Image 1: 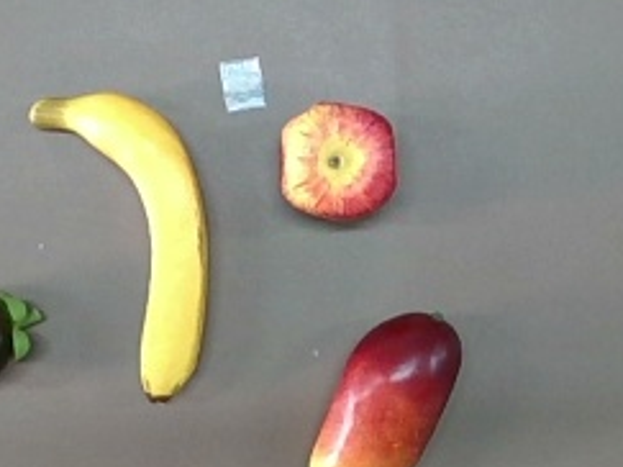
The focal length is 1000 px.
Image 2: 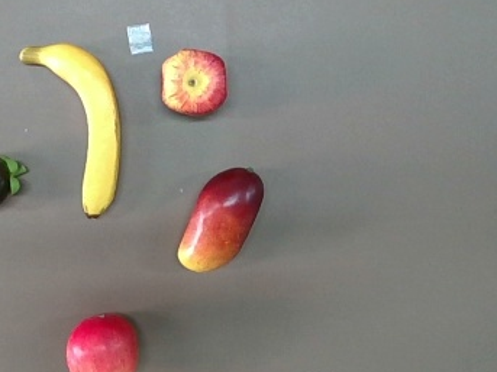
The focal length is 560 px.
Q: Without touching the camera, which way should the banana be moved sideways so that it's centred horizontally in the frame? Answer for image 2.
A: Right
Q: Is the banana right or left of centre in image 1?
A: Left
